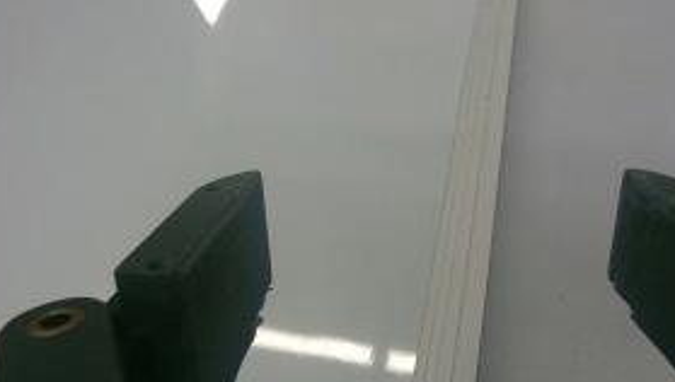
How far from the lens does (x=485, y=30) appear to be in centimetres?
21.9

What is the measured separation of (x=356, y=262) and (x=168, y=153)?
95mm

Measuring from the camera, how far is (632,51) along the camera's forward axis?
0.687ft

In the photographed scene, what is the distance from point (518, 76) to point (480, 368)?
0.405ft

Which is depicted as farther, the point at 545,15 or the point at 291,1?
the point at 291,1

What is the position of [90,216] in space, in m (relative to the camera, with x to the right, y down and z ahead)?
(-0.092, 0.010, 0.210)

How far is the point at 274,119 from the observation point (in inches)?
8.70

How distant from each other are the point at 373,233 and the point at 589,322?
7.5 centimetres

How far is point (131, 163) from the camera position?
222 mm

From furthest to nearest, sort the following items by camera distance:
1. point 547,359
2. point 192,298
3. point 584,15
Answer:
point 584,15 > point 547,359 > point 192,298

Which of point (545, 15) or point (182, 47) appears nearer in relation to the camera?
point (545, 15)

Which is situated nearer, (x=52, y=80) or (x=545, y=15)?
(x=545, y=15)

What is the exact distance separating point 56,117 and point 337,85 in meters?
0.124

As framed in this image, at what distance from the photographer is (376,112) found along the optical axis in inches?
8.37

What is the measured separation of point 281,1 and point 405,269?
160mm

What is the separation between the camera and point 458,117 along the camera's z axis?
194 mm

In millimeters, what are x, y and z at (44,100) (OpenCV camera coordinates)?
(-130, -40, 255)

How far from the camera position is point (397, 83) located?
22.0 cm

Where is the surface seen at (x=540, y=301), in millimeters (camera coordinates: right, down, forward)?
(64, 35, 158)

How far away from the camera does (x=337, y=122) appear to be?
21.4cm

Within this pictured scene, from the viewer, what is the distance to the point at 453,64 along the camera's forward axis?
0.220 m

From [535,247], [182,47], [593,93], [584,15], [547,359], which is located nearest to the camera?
[547,359]

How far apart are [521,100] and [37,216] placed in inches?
7.61
